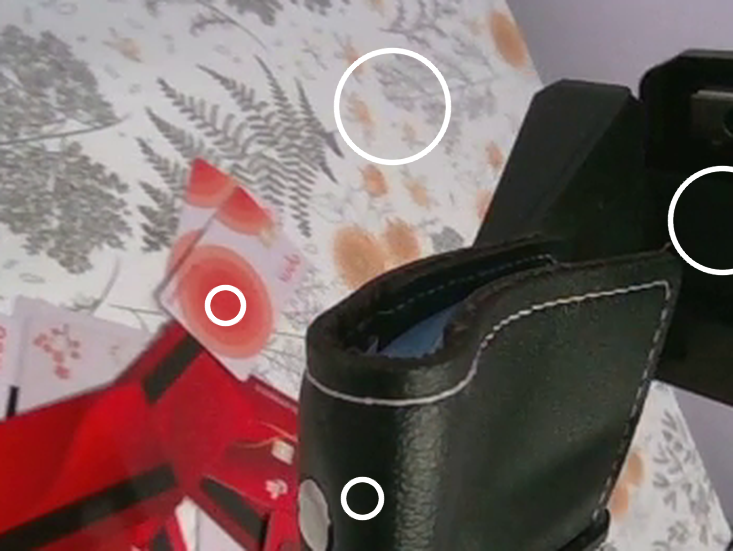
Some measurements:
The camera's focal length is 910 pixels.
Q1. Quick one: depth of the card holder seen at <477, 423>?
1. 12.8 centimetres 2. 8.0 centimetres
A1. 2. 8.0 centimetres

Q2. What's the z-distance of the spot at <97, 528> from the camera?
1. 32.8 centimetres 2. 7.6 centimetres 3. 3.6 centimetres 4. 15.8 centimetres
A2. 1. 32.8 centimetres

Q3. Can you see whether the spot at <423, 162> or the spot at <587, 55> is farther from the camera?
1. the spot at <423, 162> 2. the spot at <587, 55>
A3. 2. the spot at <587, 55>

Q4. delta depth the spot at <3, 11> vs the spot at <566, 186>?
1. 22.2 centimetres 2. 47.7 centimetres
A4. 1. 22.2 centimetres

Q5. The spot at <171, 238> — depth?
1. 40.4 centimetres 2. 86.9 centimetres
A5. 1. 40.4 centimetres

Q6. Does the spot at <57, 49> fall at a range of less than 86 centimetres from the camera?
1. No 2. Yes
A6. 2. Yes

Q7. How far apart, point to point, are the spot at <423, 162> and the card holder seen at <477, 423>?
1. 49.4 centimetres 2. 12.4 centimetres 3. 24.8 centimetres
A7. 1. 49.4 centimetres

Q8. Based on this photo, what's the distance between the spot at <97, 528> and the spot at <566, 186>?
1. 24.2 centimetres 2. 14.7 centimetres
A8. 1. 24.2 centimetres

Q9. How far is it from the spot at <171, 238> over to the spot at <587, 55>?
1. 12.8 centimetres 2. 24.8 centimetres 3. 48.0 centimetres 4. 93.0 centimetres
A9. 3. 48.0 centimetres

